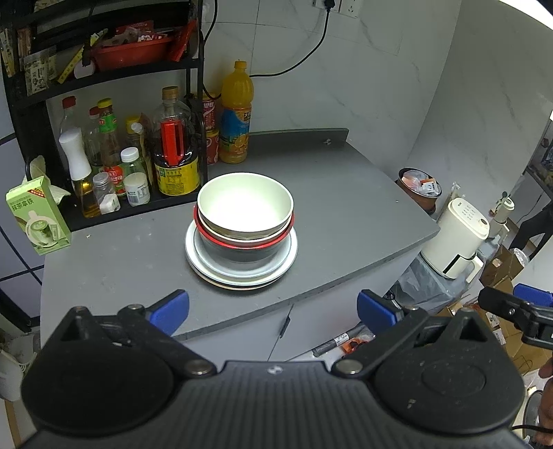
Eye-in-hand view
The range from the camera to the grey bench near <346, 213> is 24.0 inches.
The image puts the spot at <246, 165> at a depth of 27.2 inches.
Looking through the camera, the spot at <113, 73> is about 12.4 inches away.
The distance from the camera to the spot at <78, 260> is 16.0 inches.
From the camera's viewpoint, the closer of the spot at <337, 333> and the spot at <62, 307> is the spot at <62, 307>.
